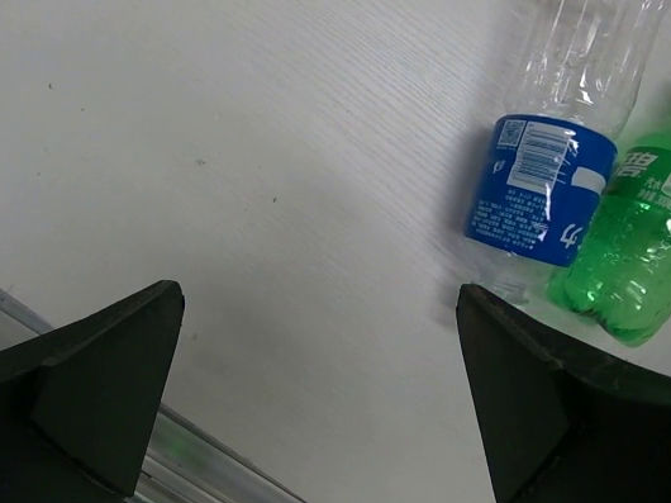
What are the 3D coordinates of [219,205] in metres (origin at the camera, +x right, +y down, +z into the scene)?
(-0.069, -0.027, 0.294)

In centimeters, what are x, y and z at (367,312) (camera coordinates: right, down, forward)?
(2.0, 3.7, 30.5)

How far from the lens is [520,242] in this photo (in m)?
0.243

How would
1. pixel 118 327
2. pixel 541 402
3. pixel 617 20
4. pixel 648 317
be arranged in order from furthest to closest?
pixel 617 20 > pixel 648 317 > pixel 118 327 > pixel 541 402

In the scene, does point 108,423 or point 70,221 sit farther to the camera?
point 70,221

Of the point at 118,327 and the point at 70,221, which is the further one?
the point at 70,221

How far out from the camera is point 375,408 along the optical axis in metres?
0.313

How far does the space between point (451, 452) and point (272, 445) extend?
11.3 centimetres

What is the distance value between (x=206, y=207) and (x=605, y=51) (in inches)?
9.70

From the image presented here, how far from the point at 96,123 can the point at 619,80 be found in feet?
0.964

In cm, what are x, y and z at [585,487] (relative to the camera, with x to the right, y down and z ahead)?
(3.7, 3.5, 7.4)

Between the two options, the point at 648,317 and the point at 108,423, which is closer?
the point at 108,423

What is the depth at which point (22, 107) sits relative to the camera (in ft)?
0.929

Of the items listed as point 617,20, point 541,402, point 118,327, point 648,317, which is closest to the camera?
point 541,402

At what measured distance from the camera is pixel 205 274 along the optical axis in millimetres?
299

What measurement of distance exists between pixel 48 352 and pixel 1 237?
0.250m

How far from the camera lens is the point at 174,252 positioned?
0.973 feet

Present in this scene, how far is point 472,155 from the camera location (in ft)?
0.968

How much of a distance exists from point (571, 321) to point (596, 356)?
24.2 cm

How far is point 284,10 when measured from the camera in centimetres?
28.1

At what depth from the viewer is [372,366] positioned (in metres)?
0.310

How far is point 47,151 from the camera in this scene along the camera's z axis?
287 mm

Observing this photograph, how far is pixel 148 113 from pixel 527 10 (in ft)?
0.752
